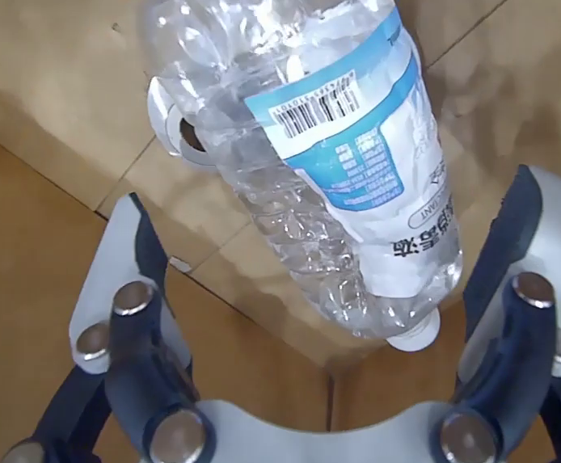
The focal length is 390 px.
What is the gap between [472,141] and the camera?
0.161 m

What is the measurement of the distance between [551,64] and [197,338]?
212mm

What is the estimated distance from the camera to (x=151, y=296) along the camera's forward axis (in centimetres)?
9.4

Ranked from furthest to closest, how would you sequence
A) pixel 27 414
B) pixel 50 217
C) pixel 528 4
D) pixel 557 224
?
pixel 50 217 → pixel 27 414 → pixel 528 4 → pixel 557 224

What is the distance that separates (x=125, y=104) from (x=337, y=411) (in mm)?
201

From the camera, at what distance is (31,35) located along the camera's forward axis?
0.168 m

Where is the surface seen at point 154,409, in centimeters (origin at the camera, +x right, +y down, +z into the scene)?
(-1.9, 2.8, 7.1)

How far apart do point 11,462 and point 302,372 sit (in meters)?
0.191

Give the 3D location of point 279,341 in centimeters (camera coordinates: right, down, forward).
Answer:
(0.0, 6.7, 25.4)

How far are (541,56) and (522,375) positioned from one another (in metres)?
0.132

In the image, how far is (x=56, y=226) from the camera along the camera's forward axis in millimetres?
201

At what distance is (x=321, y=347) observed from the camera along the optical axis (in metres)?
0.253

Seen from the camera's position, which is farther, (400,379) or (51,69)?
(400,379)

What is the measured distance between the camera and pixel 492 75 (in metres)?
0.143

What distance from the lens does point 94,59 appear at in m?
0.170

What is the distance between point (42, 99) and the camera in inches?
7.29

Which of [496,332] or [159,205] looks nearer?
[496,332]

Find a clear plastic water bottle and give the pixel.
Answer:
(293, 70)
